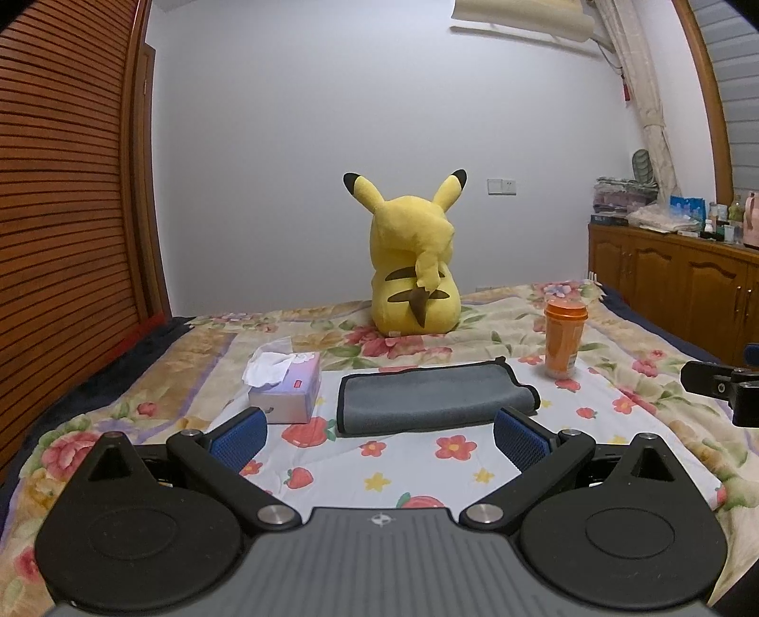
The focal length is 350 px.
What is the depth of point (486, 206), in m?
1.808
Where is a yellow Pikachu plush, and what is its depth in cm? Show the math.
Pixel: (415, 294)
Edges: (405, 196), (410, 334)
Span in pixels = sqrt((410 - 405)^2 + (334 - 196)^2) = 138 px
Actual span ≈ 35.4 cm
Distance = focal length * actual span / span in pixels = 350 * 35.4 / 138 = 89.8 cm
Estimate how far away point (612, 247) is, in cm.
163.7
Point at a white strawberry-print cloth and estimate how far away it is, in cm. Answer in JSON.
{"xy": [307, 465], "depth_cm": 41.6}
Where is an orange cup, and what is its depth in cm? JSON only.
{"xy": [565, 315], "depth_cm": 54.5}
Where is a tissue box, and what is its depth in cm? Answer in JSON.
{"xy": [288, 401], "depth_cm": 49.9}
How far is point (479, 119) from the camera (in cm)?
164.4
